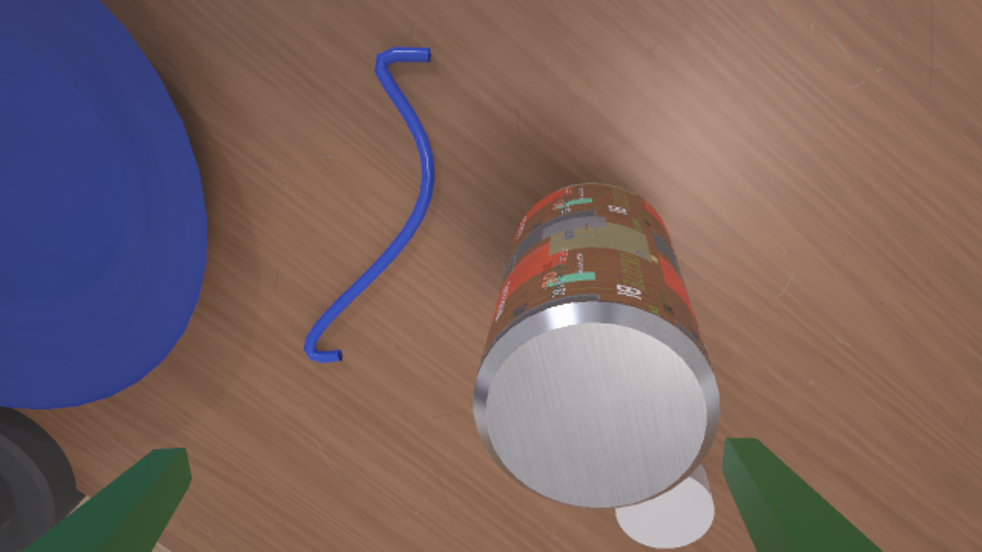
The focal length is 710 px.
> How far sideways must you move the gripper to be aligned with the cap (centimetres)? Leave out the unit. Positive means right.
8.8
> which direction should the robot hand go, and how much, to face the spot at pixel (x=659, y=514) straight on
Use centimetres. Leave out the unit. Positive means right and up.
[8.2, -13.7]
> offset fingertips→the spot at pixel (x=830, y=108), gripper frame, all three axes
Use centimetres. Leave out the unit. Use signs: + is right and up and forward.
[13.3, 4.4, 15.9]
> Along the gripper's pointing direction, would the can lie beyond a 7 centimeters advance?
Nope
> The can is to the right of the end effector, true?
Yep
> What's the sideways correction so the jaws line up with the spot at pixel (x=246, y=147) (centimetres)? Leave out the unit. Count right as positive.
-9.9
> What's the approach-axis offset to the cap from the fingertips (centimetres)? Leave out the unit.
15.3
